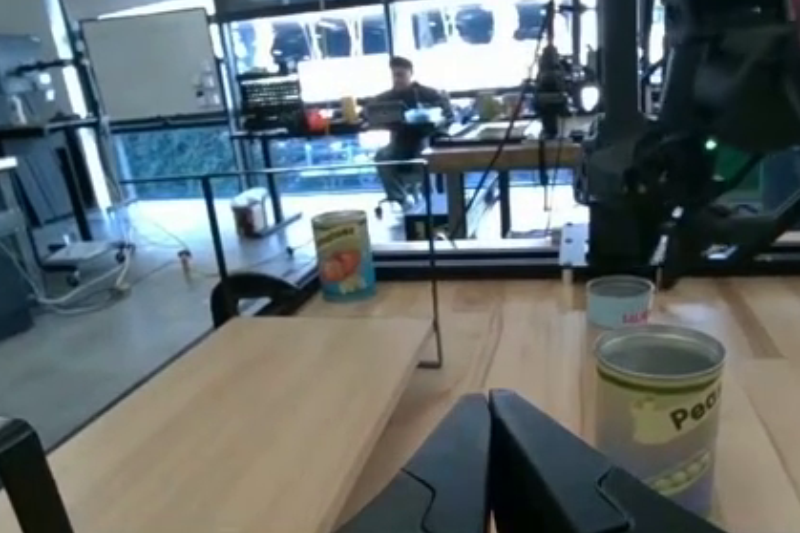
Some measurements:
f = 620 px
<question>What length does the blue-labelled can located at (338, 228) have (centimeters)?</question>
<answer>10.0</answer>
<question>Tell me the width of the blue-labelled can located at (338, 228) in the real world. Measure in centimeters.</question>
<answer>6.4</answer>
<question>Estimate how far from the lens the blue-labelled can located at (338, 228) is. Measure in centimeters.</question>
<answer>69.9</answer>
